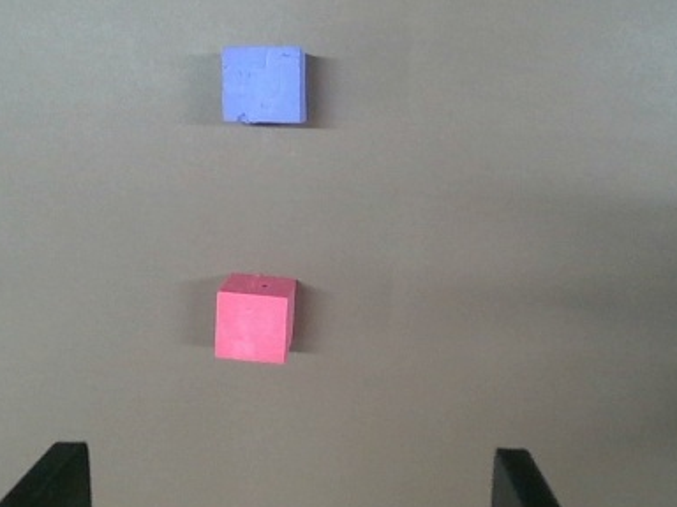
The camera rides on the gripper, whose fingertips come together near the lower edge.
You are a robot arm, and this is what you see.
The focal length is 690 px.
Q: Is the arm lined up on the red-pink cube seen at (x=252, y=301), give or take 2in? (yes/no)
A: no
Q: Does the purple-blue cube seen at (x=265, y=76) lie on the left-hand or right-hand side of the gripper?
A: Left, judging by the image.
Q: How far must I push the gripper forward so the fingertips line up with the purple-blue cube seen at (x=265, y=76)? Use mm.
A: About 387mm, forward only.
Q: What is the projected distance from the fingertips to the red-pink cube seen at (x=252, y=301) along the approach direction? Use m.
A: Approximately 0.406m.
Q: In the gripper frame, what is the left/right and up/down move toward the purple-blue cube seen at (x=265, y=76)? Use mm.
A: It's 45mm to the left and 149mm up in the gripper's frame.
